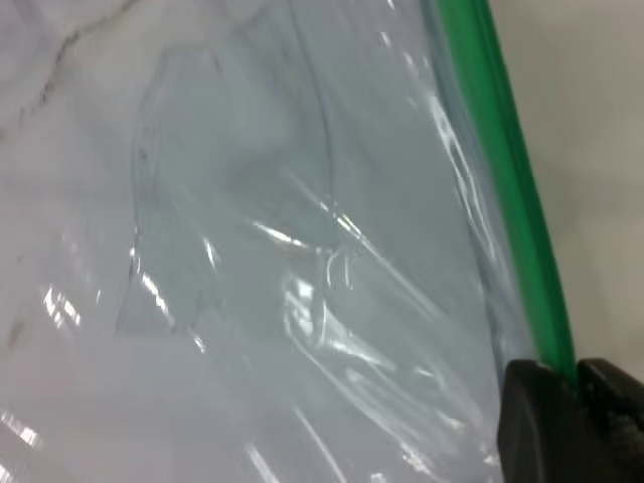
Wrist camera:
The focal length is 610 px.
I'm wondering how far the spot at (639, 259) is from the spot at (548, 110).
[A] 2.6 cm [B] 4.9 cm [C] 1.4 cm [D] 9.0 cm
[B]
does the spot at (548, 110) exceed 10 cm in distance from the camera
[A] Yes [B] No
[A]
What's the depth to the spot at (571, 288)?
[A] 9.5 cm [B] 15.5 cm
[B]
Estimate the distance from the camera to the spot at (540, 51).
[A] 41.4 cm [B] 18.2 cm [C] 27.4 cm [D] 12.0 cm
[B]
What depth does the camera see the spot at (598, 267) at?
[A] 3.3 cm [B] 15.6 cm [C] 7.2 cm
[B]
hey which is further back, the spot at (605, 48) or the spot at (639, 259)
[A] the spot at (605, 48) [B] the spot at (639, 259)
[A]
How much distance separates the camera from the spot at (532, 162)?
[A] 17.0 cm [B] 57.0 cm [C] 25.4 cm [D] 38.1 cm
[A]
